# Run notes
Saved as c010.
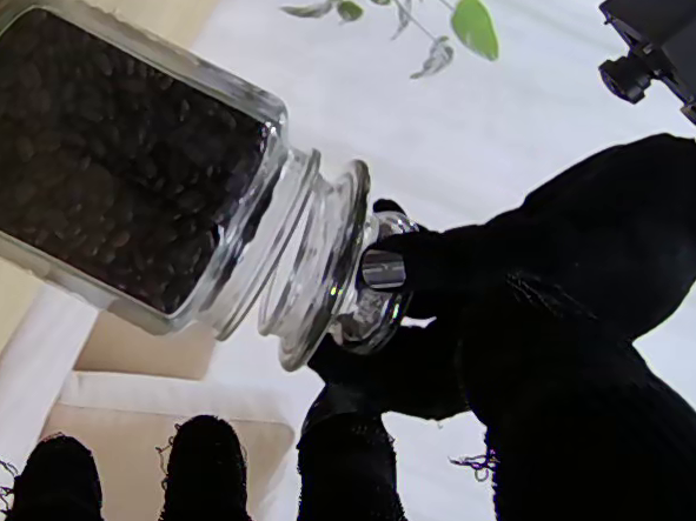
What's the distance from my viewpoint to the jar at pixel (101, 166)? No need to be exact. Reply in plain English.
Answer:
The depth is 22 centimeters.
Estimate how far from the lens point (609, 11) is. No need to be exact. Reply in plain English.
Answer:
The depth is 24 centimeters.
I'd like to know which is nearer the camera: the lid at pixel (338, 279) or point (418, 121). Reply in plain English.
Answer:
The lid at pixel (338, 279), I think.
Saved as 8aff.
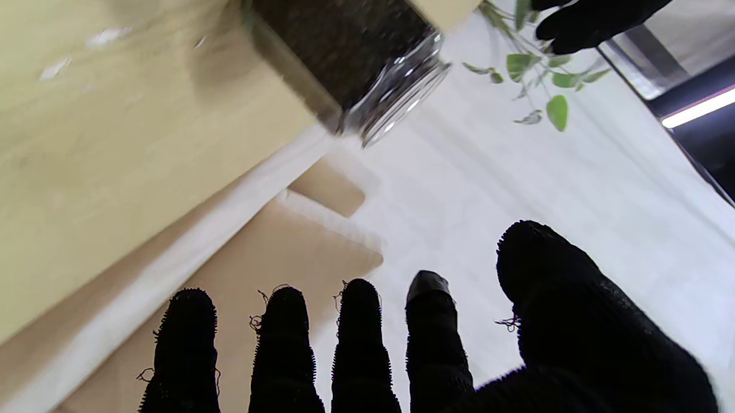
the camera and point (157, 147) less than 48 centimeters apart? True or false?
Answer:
True
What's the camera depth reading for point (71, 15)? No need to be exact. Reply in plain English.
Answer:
Close to 17 centimeters.
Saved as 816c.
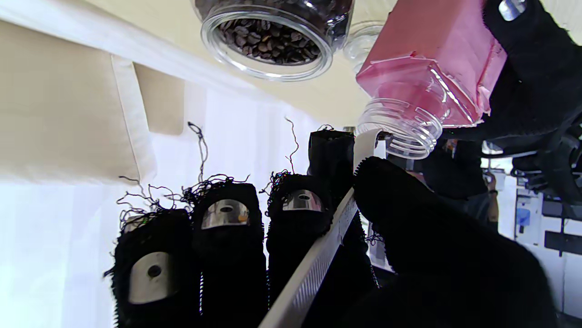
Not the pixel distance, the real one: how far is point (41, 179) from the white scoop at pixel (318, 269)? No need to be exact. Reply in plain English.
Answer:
Best guess: 43 centimeters.
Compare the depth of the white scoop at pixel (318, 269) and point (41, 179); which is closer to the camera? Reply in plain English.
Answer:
The white scoop at pixel (318, 269), I think.
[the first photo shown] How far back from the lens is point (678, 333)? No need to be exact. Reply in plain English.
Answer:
Estimated at 84 centimeters.
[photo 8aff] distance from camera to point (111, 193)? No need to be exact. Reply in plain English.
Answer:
Roughly 32 centimeters.
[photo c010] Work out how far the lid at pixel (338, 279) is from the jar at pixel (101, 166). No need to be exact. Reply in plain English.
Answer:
10 centimeters
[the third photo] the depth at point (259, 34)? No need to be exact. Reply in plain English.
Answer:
Its depth is about 20 centimeters.
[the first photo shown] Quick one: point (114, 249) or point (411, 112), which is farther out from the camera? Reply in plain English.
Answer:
point (411, 112)
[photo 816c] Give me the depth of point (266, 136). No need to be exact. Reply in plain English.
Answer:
68 centimeters, roughly.
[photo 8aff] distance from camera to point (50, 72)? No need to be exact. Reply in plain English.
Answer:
Its depth is about 18 centimeters.
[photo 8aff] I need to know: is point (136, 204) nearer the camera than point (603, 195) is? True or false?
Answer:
True
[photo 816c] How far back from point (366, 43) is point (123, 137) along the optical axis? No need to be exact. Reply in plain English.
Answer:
Estimated 6 centimeters.
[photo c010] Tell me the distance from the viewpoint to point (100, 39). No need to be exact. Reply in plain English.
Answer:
Roughly 23 centimeters from the viewpoint.
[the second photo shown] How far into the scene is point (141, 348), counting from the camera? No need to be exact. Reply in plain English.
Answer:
The depth is 45 centimeters.
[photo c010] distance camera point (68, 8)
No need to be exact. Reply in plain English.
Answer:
Point (68, 8) sits about 23 centimeters away.
